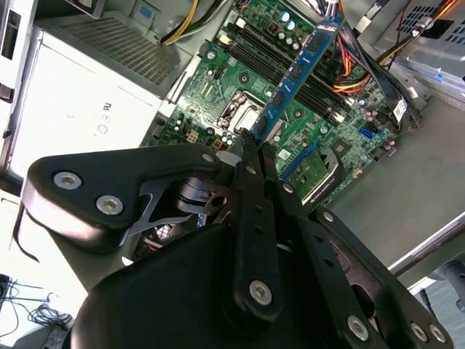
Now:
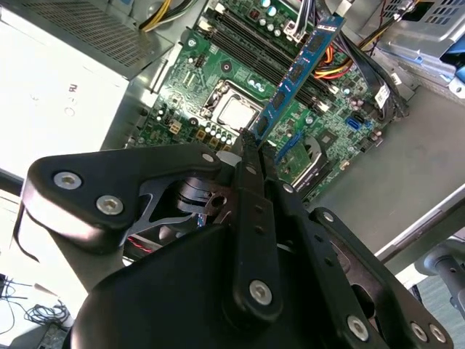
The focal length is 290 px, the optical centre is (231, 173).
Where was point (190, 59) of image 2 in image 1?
[209, 72]
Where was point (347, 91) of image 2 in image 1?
[362, 102]
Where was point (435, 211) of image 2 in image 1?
[454, 224]
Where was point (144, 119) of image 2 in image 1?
[162, 129]
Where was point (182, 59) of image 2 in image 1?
[201, 71]
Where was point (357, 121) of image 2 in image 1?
[371, 131]
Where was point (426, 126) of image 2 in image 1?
[440, 137]
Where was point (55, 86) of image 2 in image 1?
[90, 104]
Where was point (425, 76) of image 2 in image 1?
[441, 90]
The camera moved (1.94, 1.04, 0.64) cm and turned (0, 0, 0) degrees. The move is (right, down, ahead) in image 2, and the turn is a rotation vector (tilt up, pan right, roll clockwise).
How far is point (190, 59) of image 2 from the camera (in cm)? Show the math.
In image 1: (209, 72)
Lens distortion: small
With the camera's turn undone = (209, 72) rotated by (0, 0, 0) degrees = (209, 72)
Disparity in x = 209 - 190 = 19 px
Pixels from centre = 209 - 231 = -22 px
Depth = (focal length × move right - pixels from centre × move ahead) / disparity = (290 × 1.94 - (-22) × 0.64) / 19 = (562.6 - (-14.08)) / 19 = 576.68 / 19 = 30.4 cm
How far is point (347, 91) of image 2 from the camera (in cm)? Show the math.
In image 1: (362, 102)
Lens distortion: small
With the camera's turn undone = (362, 102) rotated by (0, 0, 0) degrees = (362, 102)
Disparity in x = 362 - 347 = 15 px
Pixels from centre = 362 - 231 = 131 px
Depth = (focal length × move right - pixels from centre × move ahead) / disparity = (290 × 1.94 - 131 × 0.64) / 15 = (562.6 - 83.84) / 15 = 478.76 / 15 = 31.9 cm
